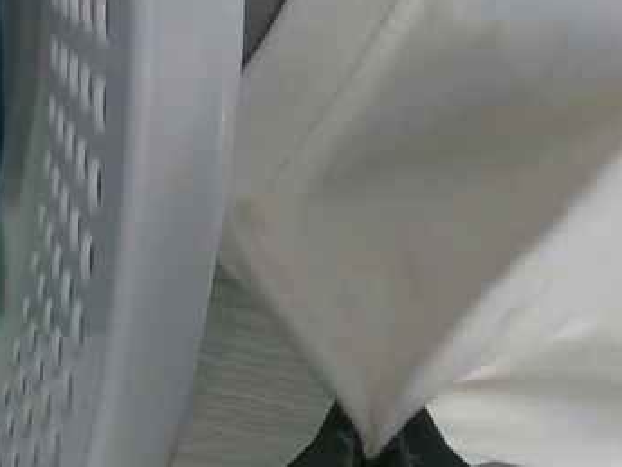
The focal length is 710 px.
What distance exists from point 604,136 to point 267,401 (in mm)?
120

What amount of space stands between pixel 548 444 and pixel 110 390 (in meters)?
0.146

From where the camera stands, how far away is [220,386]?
7.89 inches

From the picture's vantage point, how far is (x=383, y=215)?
18.2cm

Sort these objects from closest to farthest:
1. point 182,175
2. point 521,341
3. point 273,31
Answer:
point 182,175 → point 273,31 → point 521,341

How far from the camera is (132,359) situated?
10.0 centimetres

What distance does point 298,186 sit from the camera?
18.3 centimetres

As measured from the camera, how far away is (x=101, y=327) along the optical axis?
0.330ft

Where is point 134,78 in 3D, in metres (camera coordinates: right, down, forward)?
(-0.021, -0.018, 0.089)

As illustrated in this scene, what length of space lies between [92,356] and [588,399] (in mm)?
157

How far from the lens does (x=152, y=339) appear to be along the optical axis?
0.099 meters

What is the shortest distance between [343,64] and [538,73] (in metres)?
0.053

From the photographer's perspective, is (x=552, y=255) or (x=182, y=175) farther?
(x=552, y=255)

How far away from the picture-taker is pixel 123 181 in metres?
0.093

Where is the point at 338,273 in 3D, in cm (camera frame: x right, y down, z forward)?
(0.7, 1.0, 17.3)

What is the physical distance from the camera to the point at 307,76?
0.176 metres

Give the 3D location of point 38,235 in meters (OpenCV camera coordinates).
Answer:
(-0.059, 0.001, 0.164)

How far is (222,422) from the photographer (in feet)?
0.672

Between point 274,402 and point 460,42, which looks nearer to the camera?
point 460,42

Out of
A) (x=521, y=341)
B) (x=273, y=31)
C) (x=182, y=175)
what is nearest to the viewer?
(x=182, y=175)

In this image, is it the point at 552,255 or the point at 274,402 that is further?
the point at 274,402
